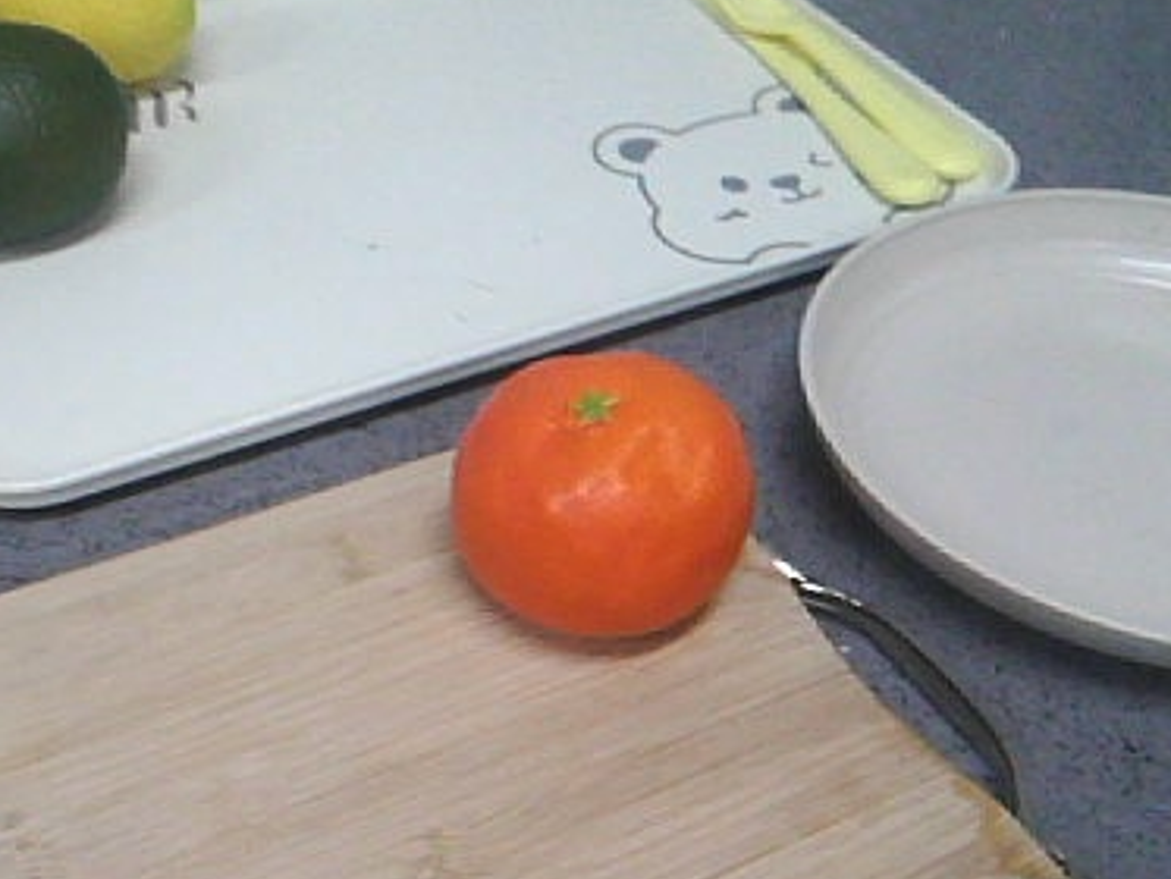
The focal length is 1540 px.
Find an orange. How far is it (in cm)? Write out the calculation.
Location: (607, 481)
Opposite edges: (453, 494), (755, 494)
Span in pixels = 755 - 453 = 302 px
Physical span ≈ 6.9 cm
Depth = focal length × physical span / span in pixels = 1540 × 6.9 / 302 = 35.2 cm
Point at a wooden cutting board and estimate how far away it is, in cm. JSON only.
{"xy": [306, 877], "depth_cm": 32.6}
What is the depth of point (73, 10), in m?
0.521
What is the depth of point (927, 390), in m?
0.460
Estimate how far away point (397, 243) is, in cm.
50.4
